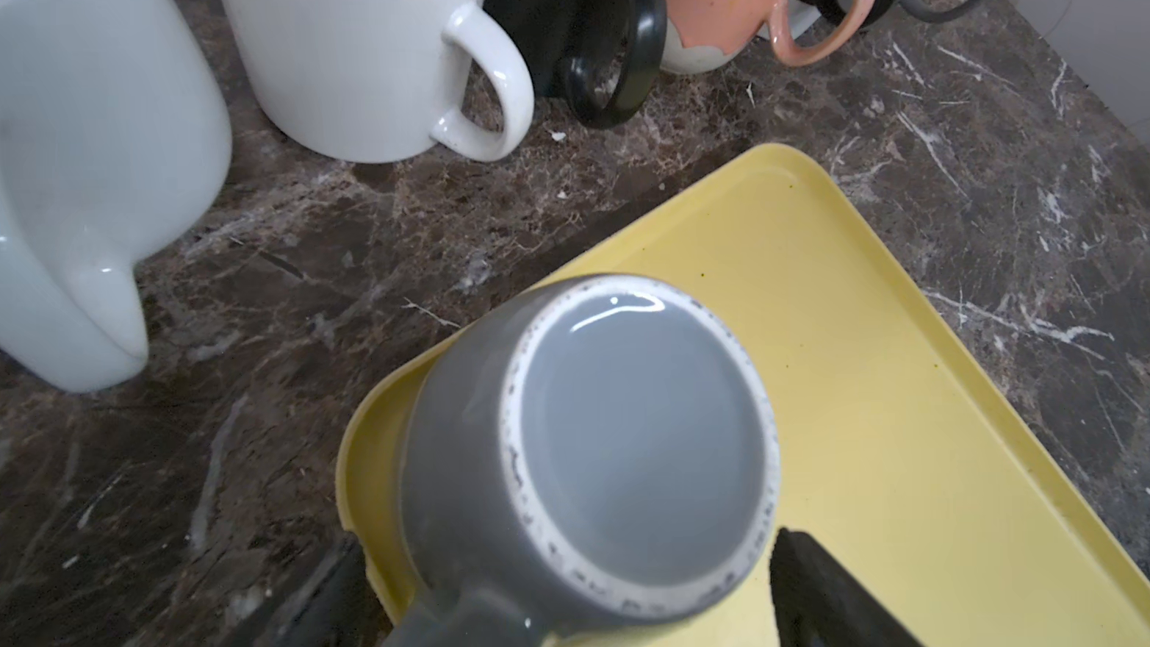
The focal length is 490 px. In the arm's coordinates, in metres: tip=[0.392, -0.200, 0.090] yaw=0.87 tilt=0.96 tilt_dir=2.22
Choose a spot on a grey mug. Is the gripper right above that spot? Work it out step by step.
Grey mug: at (634, 448)
Where the gripper would land: (566, 564)
Error right in the image ≈ 0.006 m
Error up in the image ≈ 0.017 m
Image right, in the arm's axes = (cos(yaw), sin(yaw)) = (cos(0.87), sin(0.87)) = (0.645, 0.764)
Image up, in the arm's axes = (-sin(yaw), cos(yaw)) = (-0.764, 0.645)
Move = error right × image right + error up × image up = 0.006 × (0.645, 0.764) + 0.017 × (-0.764, 0.645) = (-0.009, 0.016) m
Goal = tip + move = (0.392, -0.200) + (-0.009, 0.016) = (0.383, -0.184) m
Distance to move = √((-0.009)² + 0.016²) = 0.018 m
Lined up (within 0.02 m)? 0.018 < 0.02, so yes
